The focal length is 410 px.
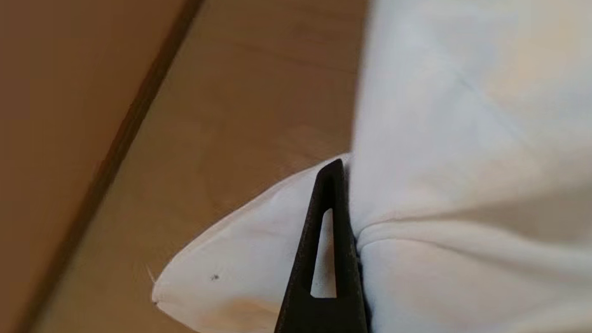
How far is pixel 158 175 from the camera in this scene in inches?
35.81

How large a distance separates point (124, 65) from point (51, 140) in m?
0.21

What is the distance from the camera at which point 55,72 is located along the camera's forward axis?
749mm

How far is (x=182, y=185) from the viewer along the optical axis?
0.89 meters

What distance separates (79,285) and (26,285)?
0.328 ft

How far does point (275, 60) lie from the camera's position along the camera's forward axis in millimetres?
933

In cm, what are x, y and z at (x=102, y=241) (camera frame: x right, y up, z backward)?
(-41.0, -16.0, -89.6)

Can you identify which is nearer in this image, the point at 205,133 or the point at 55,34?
the point at 55,34

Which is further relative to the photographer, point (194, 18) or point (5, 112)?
point (194, 18)

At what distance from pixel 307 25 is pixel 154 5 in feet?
1.08

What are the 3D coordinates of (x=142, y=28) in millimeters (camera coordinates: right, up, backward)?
(-320, 288, -907)

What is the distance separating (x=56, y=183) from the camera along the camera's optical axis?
0.81m

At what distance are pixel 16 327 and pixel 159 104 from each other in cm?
53.0

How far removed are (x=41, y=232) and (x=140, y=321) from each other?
0.25 m

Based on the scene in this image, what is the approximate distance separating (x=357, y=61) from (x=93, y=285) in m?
0.73

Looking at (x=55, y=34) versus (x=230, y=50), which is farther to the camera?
(x=230, y=50)

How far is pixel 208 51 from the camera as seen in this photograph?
3.204ft

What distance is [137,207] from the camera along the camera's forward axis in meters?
0.90

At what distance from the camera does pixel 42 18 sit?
2.305 feet

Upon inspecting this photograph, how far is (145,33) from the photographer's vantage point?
91.7cm

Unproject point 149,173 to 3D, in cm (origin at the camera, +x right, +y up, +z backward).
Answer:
(-31.6, -1.7, -91.7)
